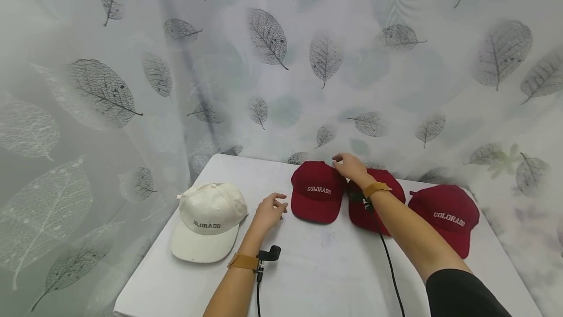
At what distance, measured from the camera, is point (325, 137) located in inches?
29.77

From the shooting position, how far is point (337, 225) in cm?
66.2

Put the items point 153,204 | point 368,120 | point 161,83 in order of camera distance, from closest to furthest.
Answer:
1. point 161,83
2. point 153,204
3. point 368,120

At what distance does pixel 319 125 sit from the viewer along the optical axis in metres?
0.74

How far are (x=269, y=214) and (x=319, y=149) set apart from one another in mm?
386

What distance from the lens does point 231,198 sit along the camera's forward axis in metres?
0.58

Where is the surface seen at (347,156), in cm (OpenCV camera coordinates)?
(20.4, -0.7, 64.6)

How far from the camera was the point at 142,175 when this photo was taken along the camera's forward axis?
0.49m

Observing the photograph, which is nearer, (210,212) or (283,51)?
(210,212)

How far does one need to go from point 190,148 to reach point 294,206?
0.46 metres

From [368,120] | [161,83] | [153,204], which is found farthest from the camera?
[368,120]

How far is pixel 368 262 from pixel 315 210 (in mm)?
212

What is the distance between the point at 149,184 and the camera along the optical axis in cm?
53.3

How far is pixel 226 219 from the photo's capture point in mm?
576

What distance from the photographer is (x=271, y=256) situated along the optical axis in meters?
0.51

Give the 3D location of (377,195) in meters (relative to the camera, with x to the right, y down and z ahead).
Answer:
(0.229, 0.098, 0.501)

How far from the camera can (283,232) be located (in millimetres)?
647

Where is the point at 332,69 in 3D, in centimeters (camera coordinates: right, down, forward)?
(14.4, -27.7, 58.8)

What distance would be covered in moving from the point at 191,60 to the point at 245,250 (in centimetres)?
61.0

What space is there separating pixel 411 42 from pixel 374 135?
0.31 metres

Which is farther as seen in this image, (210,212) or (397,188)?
(397,188)

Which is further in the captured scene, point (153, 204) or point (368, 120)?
point (368, 120)

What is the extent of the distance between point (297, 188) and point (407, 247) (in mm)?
381
